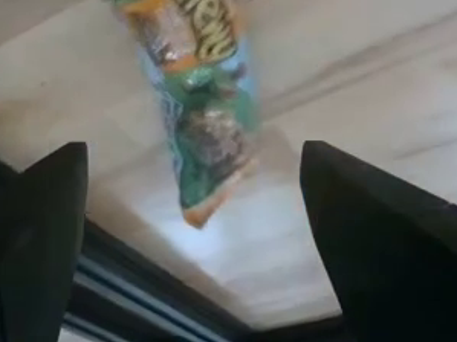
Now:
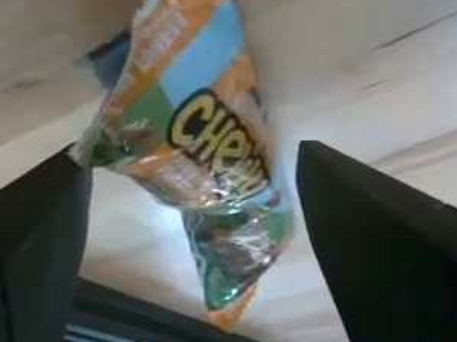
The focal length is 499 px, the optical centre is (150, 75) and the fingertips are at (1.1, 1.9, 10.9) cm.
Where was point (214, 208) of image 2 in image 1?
[191, 74]
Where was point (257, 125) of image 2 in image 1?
out of view
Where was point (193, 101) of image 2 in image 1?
out of view
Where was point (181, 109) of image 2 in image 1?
out of view
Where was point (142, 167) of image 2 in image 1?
[144, 5]
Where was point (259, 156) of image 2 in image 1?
[229, 23]
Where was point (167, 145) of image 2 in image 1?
out of view
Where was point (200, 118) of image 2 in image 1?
out of view
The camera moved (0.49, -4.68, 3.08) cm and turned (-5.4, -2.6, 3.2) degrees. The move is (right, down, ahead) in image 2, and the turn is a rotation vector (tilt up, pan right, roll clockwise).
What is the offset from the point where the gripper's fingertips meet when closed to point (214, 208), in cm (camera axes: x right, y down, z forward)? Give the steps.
In image 1: (191, 74)
Lens distortion: small
With the camera's turn undone = (191, 74) rotated by (5.4, 2.6, -3.2) degrees = (213, 24)
Disparity in y = 24 - 208 = -184 px
Pixels from centre = 24 - 75 = -51 px
Depth = (focal length * move down - pixels from centre * move ahead) / disparity = (499 * (-4.68) - (-51) * 3.08) / (-184) = (-2335.32 - (-157.08)) / (-184) = -2178.24 / (-184) = 11.8 cm
Right of the camera = (x - centre x) * depth / focal length = (214 - 150) * 11.8 / 499 = 1.5 cm
Down from the camera = (y - centre y) * depth / focal length = (208 - 75) * 11.8 / 499 = 3.1 cm
Offset = (right, down, depth) - fingertips = (1.5, 3.1, 11.8) - (1.1, 1.9, 10.9) = (0.4, 1.2, 0.9) cm
Between the fingers? maybe
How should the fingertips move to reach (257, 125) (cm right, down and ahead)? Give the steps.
In image 1: out of view, so can't triangulate
Depth ~ 10.3 cm
Right of the camera = (x - centre x) * depth / focal length = (257 - 150) * 10.3 / 499 = 2.2 cm
Down from the camera = (y - centre y) * depth / focal length = (125 - 75) * 10.3 / 499 = 1.0 cm
Offset = (right, down, depth) - fingertips = (2.2, 1.0, 10.3) - (1.1, 1.9, 10.9) = (1.1, -0.9, -0.6) cm
Between the fingers? yes
